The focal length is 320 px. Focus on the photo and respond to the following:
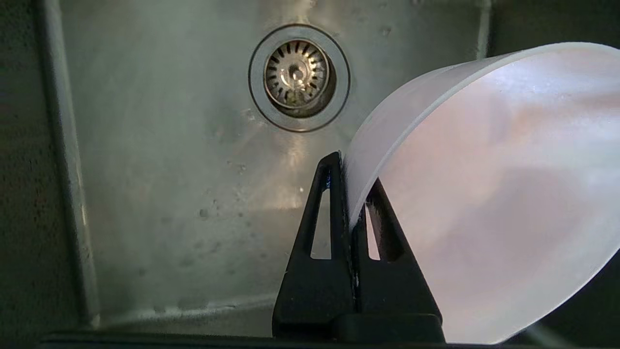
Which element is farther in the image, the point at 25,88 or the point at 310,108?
the point at 310,108

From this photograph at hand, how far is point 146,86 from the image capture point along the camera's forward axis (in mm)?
314

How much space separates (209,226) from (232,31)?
21.2cm

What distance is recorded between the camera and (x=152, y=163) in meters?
0.330

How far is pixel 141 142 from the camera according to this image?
324 mm

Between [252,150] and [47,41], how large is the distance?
0.210 meters

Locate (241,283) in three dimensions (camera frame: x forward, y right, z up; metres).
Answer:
(0.377, -0.085, -0.126)

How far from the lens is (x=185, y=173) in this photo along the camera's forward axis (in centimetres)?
34.0

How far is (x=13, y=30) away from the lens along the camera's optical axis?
0.817 feet

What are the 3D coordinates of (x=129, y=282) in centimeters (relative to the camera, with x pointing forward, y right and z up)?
(34.6, -20.3, -11.5)

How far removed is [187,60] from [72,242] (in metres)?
0.220

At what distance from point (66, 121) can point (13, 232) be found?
0.377 ft

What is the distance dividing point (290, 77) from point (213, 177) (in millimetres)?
140

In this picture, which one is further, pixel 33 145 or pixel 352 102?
pixel 352 102

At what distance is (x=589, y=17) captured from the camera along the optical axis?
0.283 m

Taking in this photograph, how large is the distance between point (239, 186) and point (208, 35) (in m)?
0.161

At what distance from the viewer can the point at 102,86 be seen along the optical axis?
1.000 ft

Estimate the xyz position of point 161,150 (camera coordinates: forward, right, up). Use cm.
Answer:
(33.0, -15.8, 3.0)

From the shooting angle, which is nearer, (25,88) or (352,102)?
(25,88)

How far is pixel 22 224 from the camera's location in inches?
9.87

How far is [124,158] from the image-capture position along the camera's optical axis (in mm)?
323
